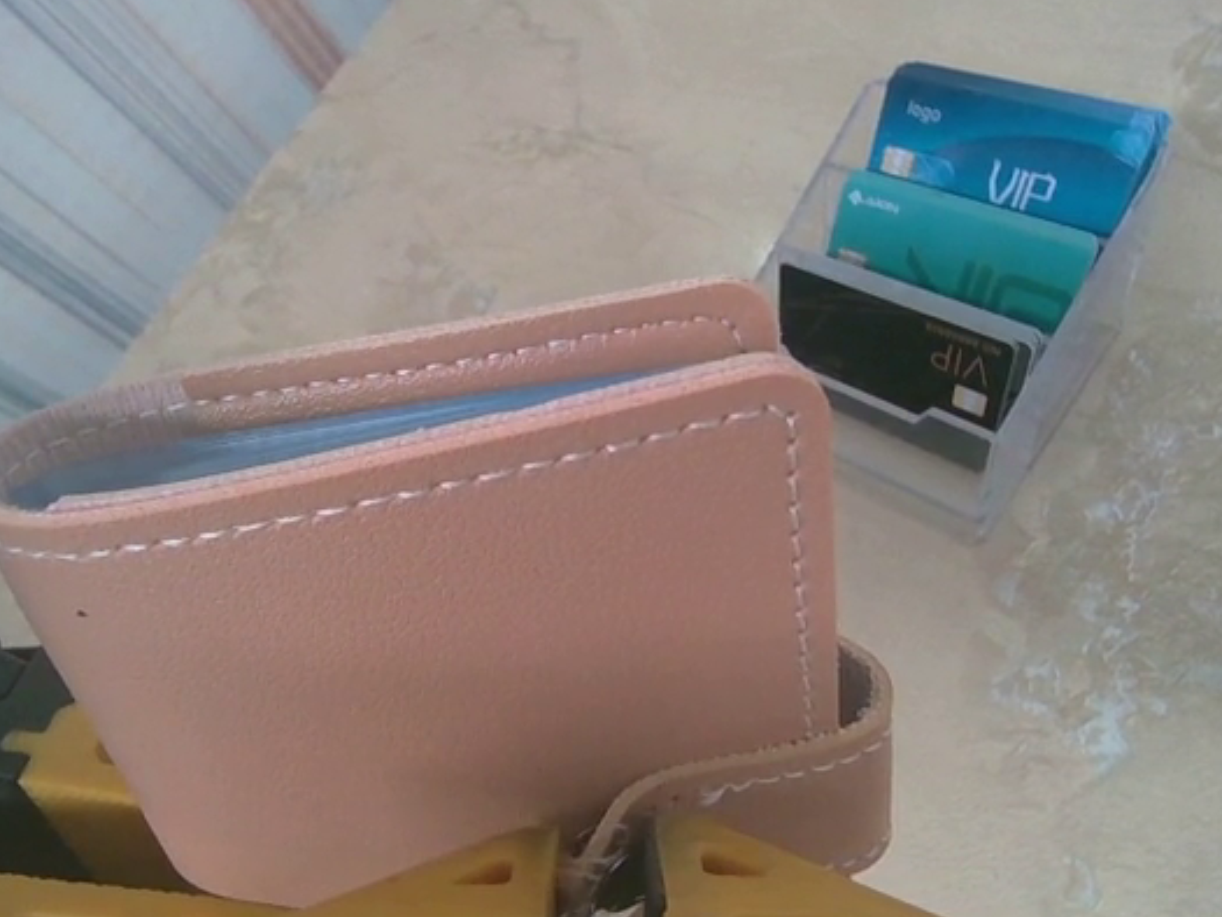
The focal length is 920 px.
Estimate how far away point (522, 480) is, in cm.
6.6
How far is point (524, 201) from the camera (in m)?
0.461
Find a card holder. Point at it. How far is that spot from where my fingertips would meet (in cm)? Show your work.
Where the fingertips would meet: pixel (611, 865), depth ≈ 9.4 cm
Card holder: pixel (445, 631), depth ≈ 7.4 cm
Ahead = object depth - fingertip depth = 7.4 - 9.4 = -2.0 cm
Right of the fingertips ≈ -1.3 cm
Down from the fingertips ≈ -2.6 cm
Total distance = sqrt(ahead^2 + right^2 + down^2) = sqrt((-2.0)^2 + (-1.3)^2 + (-2.6)^2) = 3.5 cm
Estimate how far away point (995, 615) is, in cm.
29.9
